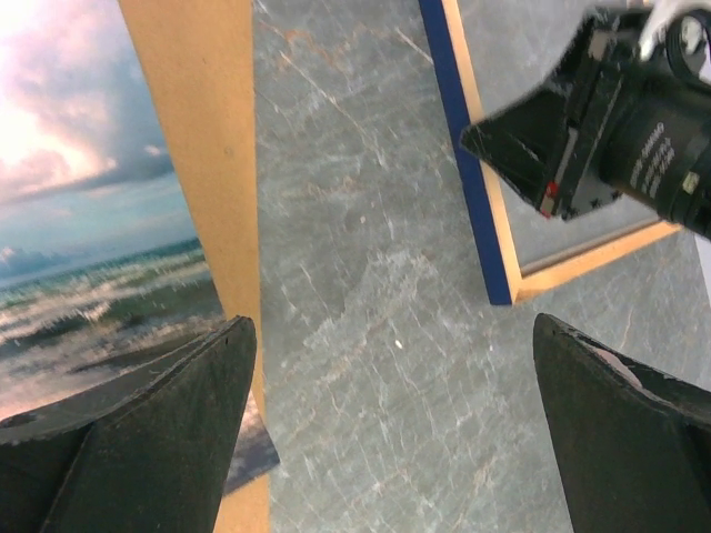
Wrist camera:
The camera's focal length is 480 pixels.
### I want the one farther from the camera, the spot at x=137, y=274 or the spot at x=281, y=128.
I'd go with the spot at x=281, y=128.

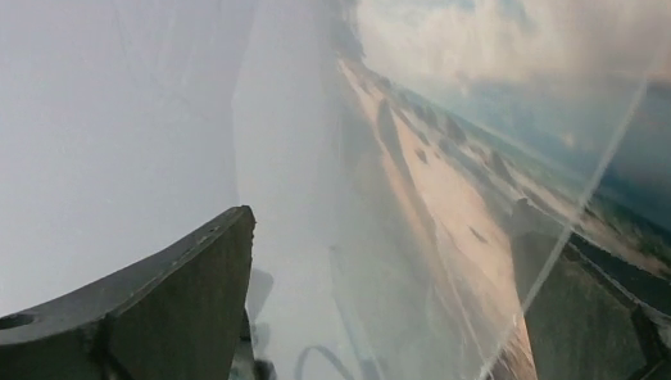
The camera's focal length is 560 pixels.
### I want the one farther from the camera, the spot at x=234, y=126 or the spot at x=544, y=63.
I'd go with the spot at x=234, y=126.

